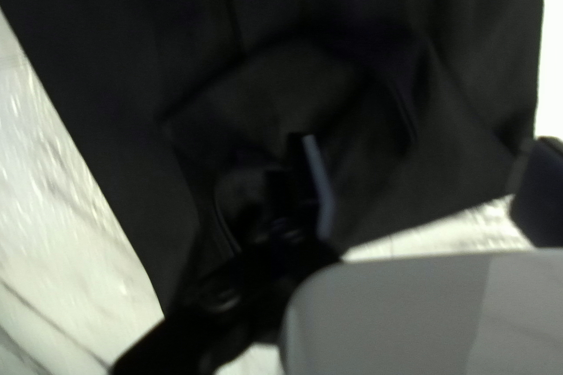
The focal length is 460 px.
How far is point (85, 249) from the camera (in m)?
0.276
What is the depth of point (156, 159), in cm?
23.3
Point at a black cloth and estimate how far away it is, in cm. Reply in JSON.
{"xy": [220, 37], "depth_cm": 19.7}
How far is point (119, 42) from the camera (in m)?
0.199
